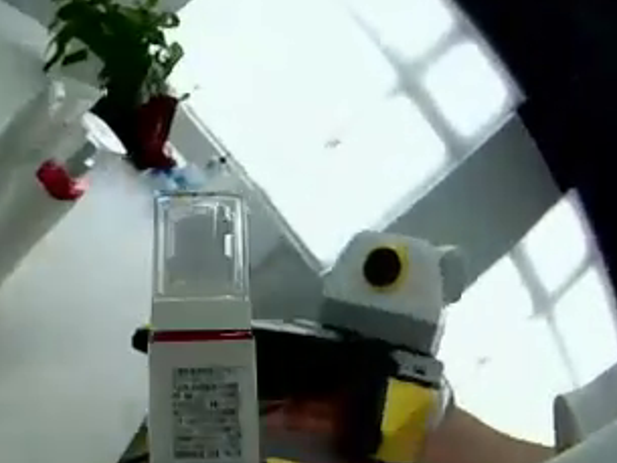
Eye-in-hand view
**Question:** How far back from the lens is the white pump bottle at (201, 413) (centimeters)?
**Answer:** Approximately 10.2 cm

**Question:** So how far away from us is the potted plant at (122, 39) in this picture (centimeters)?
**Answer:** Approximately 82.2 cm

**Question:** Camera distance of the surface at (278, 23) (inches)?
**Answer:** Approximately 94.5 in

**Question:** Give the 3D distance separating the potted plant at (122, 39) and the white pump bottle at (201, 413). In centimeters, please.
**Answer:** Approximately 94.0 cm

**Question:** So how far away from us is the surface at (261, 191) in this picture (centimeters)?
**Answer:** Approximately 249.9 cm

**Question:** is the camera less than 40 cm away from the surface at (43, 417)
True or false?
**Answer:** True

